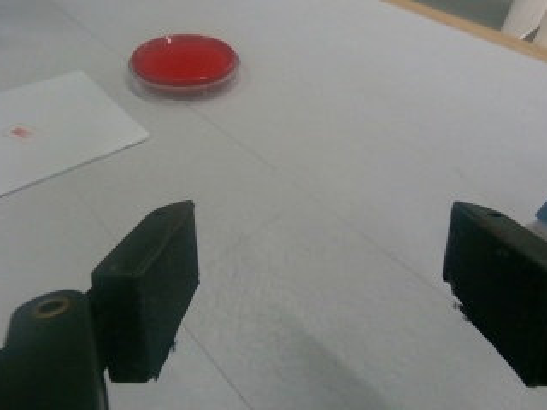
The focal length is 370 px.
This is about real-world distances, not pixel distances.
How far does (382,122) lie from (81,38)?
265 millimetres

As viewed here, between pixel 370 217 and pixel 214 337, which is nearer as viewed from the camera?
pixel 214 337

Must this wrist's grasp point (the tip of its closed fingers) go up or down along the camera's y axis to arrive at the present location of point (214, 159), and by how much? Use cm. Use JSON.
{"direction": "up", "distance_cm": 3.3}

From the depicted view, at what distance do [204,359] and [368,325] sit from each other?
0.067 meters

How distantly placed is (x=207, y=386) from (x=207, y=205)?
90 mm

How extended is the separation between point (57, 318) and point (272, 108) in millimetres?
220

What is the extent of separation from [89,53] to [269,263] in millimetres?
249

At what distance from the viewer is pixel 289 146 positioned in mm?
233

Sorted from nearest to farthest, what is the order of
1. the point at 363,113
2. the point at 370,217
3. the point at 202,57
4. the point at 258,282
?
the point at 258,282
the point at 370,217
the point at 363,113
the point at 202,57

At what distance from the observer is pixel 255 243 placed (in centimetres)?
18.0

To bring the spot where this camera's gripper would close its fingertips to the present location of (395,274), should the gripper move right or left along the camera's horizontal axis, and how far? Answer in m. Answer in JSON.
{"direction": "right", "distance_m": 0.044}

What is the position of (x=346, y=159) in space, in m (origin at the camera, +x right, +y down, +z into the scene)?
(0.045, -0.028, 0.226)

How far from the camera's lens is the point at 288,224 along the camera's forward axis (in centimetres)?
18.9

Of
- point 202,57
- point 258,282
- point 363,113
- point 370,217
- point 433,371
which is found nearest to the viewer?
point 433,371

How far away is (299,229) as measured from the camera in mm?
187

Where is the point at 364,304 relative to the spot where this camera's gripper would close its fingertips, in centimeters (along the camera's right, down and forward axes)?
(2.7, 3.7, 4.8)

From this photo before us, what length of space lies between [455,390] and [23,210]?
212 mm

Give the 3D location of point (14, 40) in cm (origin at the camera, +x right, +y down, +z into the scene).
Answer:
(-21.6, -13.8, 31.6)

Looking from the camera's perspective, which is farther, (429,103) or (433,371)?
(429,103)

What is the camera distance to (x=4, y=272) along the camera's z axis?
0.166 meters

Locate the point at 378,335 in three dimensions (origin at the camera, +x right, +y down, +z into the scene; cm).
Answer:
(4.3, 5.4, 15.1)

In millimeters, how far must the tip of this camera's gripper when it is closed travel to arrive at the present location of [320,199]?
92

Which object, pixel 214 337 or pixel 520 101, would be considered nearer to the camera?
pixel 214 337

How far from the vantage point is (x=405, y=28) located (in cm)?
37.5

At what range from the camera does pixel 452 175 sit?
0.221m

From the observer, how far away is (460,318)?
0.157 metres

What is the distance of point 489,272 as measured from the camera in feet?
0.260
